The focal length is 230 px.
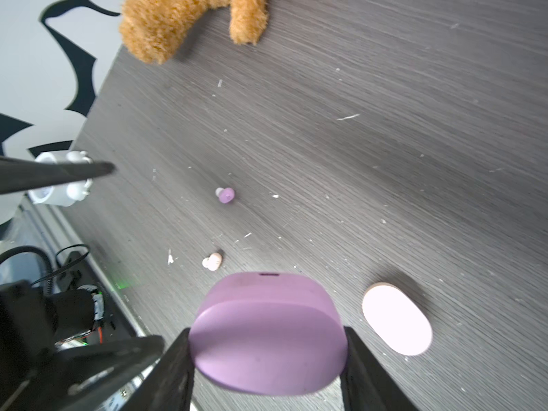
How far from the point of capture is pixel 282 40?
0.303 meters

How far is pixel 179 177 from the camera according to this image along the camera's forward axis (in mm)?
339

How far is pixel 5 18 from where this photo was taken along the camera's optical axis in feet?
1.137

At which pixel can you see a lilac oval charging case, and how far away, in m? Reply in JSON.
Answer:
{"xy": [265, 331], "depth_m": 0.079}

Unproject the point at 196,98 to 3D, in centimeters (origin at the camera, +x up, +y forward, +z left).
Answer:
(14.9, 34.3, 11.7)

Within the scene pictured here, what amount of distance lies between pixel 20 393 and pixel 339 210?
26.3cm

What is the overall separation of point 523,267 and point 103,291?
1.701 feet

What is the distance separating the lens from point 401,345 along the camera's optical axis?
201 millimetres

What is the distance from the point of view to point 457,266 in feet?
0.705

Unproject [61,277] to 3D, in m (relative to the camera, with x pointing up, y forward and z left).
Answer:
(-0.118, 0.388, 0.370)

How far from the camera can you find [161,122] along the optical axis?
36.4 cm

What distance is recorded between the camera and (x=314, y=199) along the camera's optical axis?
0.871ft

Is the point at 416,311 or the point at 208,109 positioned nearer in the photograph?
the point at 416,311

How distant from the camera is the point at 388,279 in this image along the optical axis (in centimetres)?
23.2

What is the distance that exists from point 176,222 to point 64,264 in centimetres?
24.1

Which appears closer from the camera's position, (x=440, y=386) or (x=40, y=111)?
(x=440, y=386)

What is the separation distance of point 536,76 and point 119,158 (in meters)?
0.532

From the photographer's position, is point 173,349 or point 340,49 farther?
point 340,49
